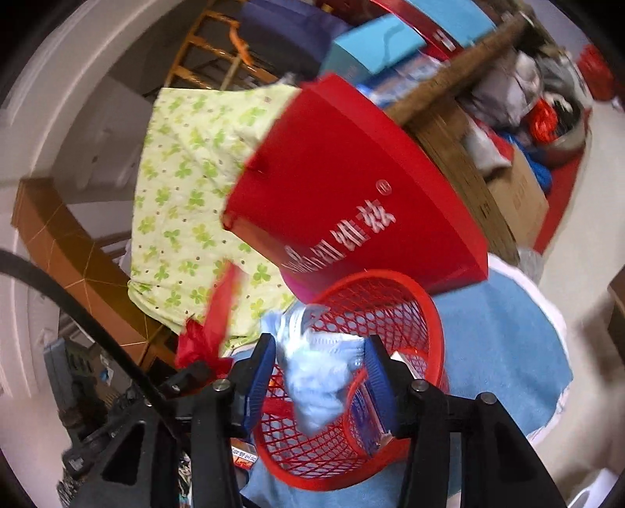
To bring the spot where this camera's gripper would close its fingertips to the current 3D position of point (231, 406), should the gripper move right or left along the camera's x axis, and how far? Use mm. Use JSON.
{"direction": "left", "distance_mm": 30}

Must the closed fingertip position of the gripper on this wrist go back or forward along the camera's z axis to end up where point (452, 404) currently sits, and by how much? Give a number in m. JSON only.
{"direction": "back", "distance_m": 0.063}

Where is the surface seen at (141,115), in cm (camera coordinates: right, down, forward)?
(-219.6, -200.7, 186.6)

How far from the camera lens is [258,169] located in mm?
242

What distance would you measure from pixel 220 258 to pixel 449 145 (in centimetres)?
110.2

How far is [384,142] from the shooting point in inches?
8.10

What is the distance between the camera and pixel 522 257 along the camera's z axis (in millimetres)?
513

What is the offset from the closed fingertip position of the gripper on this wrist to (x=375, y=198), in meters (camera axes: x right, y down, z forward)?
(0.061, -0.118, 0.111)

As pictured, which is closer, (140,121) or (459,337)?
(459,337)

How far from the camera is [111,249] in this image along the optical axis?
290.8 cm

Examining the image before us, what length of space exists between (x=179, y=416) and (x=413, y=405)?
0.079 m

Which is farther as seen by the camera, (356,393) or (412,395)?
(356,393)

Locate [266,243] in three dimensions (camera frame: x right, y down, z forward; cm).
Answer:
(-7.6, -4.9, 35.6)

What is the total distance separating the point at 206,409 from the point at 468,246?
0.988ft

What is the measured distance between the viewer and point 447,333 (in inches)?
11.13

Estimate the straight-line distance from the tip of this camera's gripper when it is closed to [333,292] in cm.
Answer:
17.7

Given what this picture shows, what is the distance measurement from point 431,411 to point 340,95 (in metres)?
0.263

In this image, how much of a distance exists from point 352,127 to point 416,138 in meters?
0.297

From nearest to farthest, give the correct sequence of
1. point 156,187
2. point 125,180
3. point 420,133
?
point 420,133 < point 156,187 < point 125,180

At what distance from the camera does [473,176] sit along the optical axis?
0.429 meters

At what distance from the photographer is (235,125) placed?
642 millimetres

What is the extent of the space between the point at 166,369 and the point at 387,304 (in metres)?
1.365

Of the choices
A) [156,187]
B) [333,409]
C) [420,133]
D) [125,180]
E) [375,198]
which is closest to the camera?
[333,409]

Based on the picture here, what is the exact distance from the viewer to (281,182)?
0.825 ft

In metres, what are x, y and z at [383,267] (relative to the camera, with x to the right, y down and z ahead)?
(0.087, -0.011, 0.306)

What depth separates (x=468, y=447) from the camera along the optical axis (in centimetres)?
5.2

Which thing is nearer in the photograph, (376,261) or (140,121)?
(376,261)
